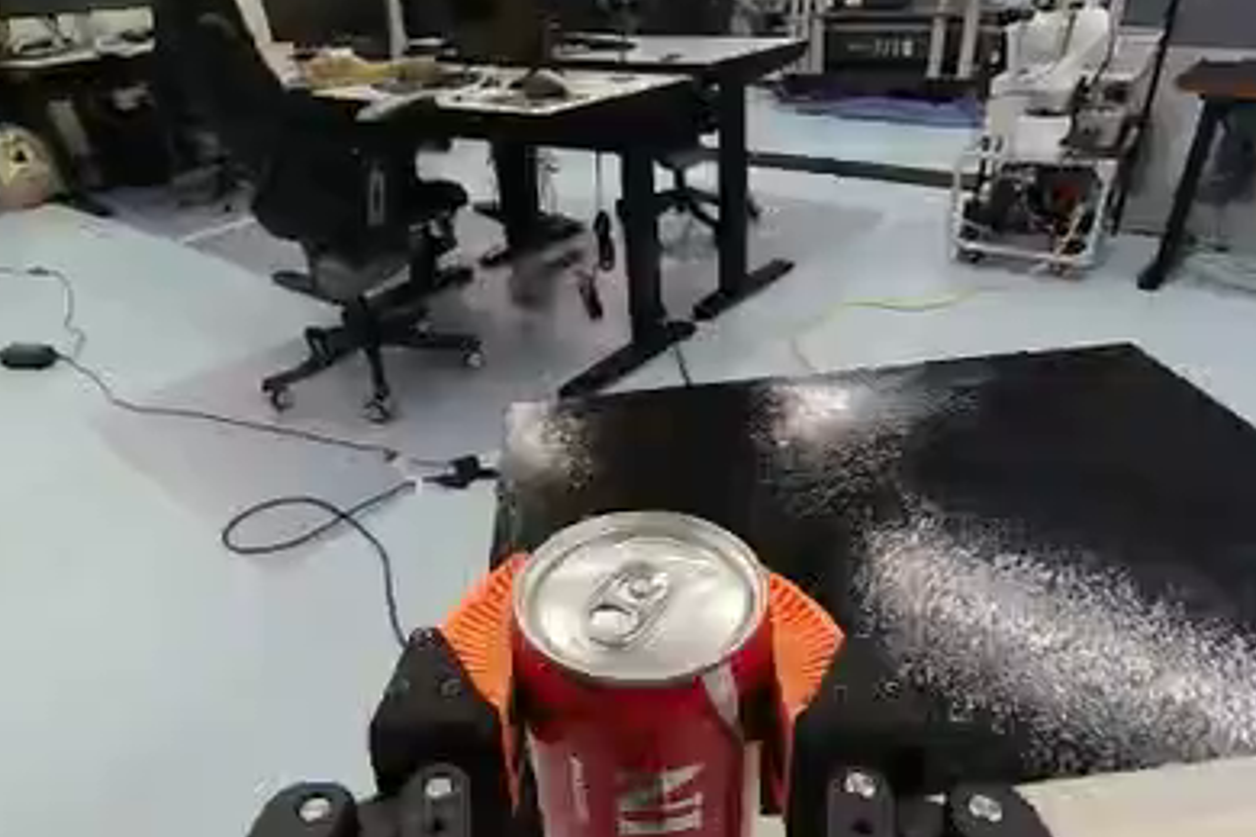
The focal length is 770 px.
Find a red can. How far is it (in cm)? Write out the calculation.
Position in the image: (639, 606)
Edges: (529, 735), (742, 735)
Size in pixels = 742 - 529 = 213 px
Physical size ≈ 4.4 cm
Distance from the camera = focal length × physical size / size in pixels = 770 × 4.4 / 213 = 15.9 cm
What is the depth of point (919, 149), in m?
4.14
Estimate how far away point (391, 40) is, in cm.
247.9
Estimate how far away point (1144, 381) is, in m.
0.53
